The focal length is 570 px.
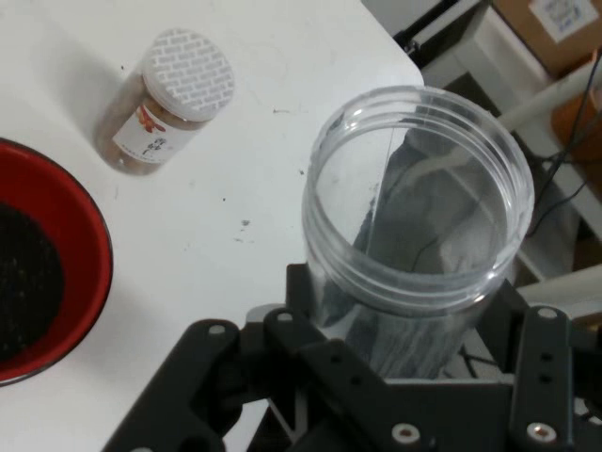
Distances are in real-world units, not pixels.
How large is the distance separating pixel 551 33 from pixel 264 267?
0.96 m

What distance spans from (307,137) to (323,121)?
0.122ft

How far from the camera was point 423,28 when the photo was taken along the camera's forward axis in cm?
89.1

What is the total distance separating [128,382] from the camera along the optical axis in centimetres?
41.9

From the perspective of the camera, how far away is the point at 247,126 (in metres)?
0.57

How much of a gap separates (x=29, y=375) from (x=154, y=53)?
216 millimetres

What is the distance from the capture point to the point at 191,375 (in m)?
0.12

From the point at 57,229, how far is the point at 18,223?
25mm

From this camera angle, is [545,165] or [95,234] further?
[545,165]

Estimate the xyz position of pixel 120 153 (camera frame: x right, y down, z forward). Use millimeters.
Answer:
(-142, -56, 450)

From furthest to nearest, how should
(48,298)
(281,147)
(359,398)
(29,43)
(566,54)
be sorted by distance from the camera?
(566,54)
(281,147)
(29,43)
(48,298)
(359,398)

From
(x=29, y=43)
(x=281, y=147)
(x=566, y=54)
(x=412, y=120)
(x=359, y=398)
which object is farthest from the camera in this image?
(x=566, y=54)

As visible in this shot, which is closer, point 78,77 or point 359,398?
point 359,398

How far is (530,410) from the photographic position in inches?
4.03

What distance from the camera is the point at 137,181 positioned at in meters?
0.48

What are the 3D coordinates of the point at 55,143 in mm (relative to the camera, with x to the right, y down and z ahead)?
(-191, -64, 447)

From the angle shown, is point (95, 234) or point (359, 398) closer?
point (359, 398)

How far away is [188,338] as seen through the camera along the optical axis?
136mm

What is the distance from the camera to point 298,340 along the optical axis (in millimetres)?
133

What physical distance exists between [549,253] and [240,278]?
114.8 centimetres

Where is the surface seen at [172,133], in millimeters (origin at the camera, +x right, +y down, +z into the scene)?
(-94, -67, 415)

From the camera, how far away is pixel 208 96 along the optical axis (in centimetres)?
39.9

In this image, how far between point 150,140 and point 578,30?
104.7 centimetres
